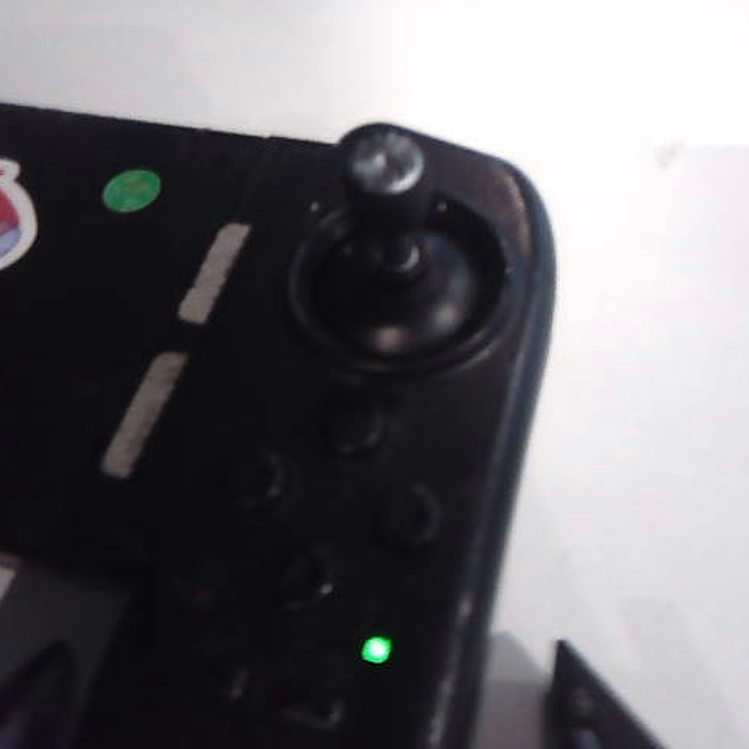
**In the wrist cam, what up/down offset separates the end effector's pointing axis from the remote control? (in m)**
0.031 m up

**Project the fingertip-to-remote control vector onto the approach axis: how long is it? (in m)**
~0.020 m

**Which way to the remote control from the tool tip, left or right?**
left

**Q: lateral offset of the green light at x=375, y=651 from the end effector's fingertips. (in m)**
0.009 m to the right

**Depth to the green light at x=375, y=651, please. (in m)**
~0.074 m

